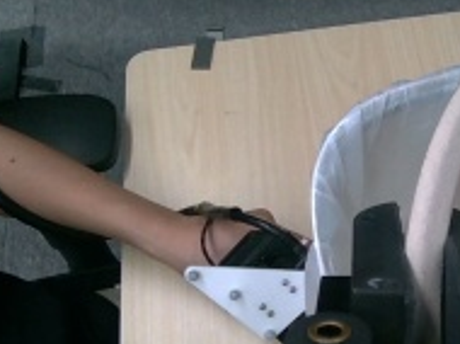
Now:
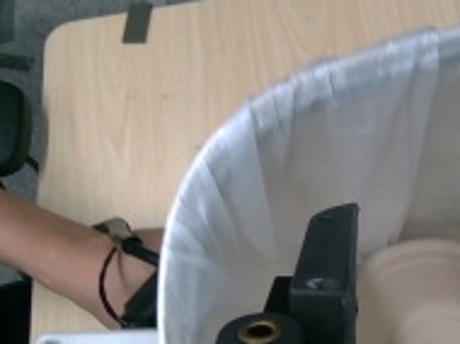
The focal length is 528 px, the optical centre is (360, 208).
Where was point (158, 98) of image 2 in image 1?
[221, 114]
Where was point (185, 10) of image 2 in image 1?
[242, 44]
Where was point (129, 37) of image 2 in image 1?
[196, 65]
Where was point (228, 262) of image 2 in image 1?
[343, 204]
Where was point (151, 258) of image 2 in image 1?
[254, 222]
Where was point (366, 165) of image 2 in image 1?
[418, 155]
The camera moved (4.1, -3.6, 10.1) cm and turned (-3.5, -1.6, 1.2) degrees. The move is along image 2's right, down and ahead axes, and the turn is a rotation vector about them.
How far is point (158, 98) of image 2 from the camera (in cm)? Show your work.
Same point in image 1: (221, 114)
Lens distortion: small
Corrected for the turn = (221, 114) rotated by (3.5, 1.6, -1.2) degrees = (233, 84)
Shift in x = 233 − 158 = 75 px
Pixels from centre = 233 − 360 = -127 px
Depth = (focal length × move right − pixels from centre × move ahead) / shift = (528 × 4.1 − (-127) × 10.1) / 75 = (2164.8 − (-1282.7)) / 75 = 3447.5 / 75 = 46.0 cm
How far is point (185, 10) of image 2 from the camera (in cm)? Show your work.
Same point in image 1: (242, 44)
Lens distortion: small
Corrected for the turn = (242, 44) rotated by (3.5, 1.6, -1.2) degrees = (251, 11)
Shift in x = 251 − 185 = 66 px
Pixels from centre = 251 − 360 = -109 px
Depth = (focal length × move right − pixels from centre × move ahead) / shift = (528 × 4.1 − (-109) × 10.1) / 66 = (2164.8 − (-1100.9)) / 66 = 3265.7 / 66 = 49.5 cm
